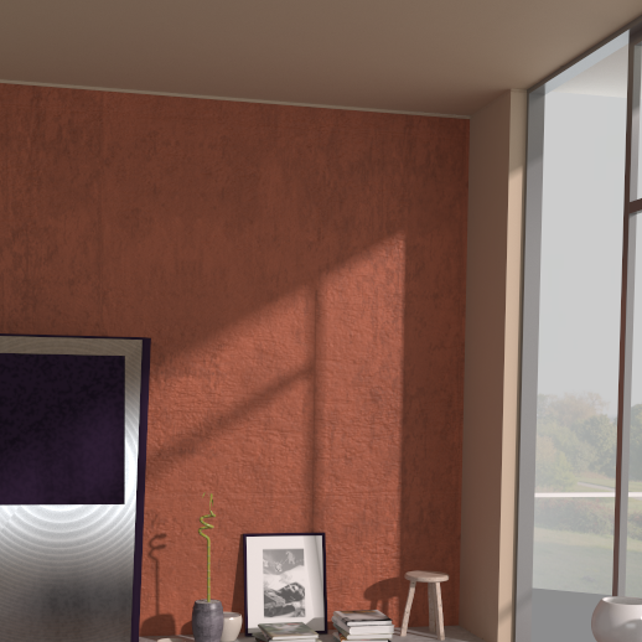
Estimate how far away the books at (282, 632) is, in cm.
574.0
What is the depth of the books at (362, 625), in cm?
580.4
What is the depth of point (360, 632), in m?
5.793
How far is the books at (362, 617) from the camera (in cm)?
580.8
